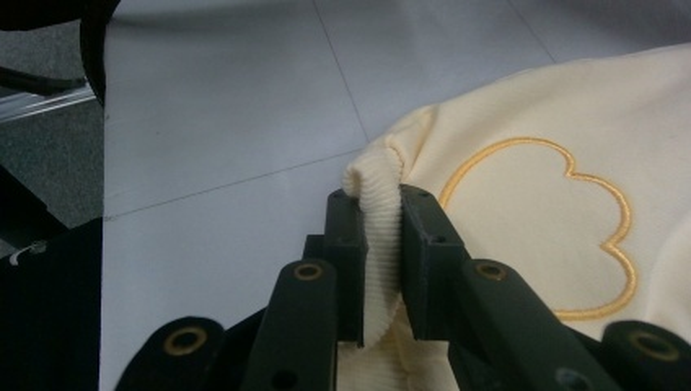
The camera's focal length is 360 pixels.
**Please tell me the depth of the surface at (320, 344) as seen from the camera. Use a full sentence.**
The estimated depth of the surface at (320, 344) from the camera is 52mm.

**Say the depth of the ribbed cuff at pixel (377, 243). Use a full sentence.**
The ribbed cuff at pixel (377, 243) has a depth from the camera of 87mm.

**quick q: the surface at (233, 307) farther from cam than the surface at (144, 101)? Return a boolean.**
False

**How far do you reckon the ribbed cuff at pixel (377, 243) is from the surface at (374, 237)? Use a full sentence.**
The actual distance between the ribbed cuff at pixel (377, 243) and the surface at (374, 237) is close to 2mm.

**The surface at (553, 263) — depth? Use a full sentence.**
Relative to the camera, the surface at (553, 263) sits at a depth of 88mm.

**So how far away from us is the surface at (356, 72) in this picture? Use a full sentence.**
From the viewpoint of this photo, the surface at (356, 72) is 162mm away.

**Can you tell how far the surface at (374, 237) is from the camera? Use a full sentence.**
The camera is separated from the surface at (374, 237) by 87mm.

**From the camera's point of view, is the surface at (276, 140) more than 200mm away? Return a boolean.**
False

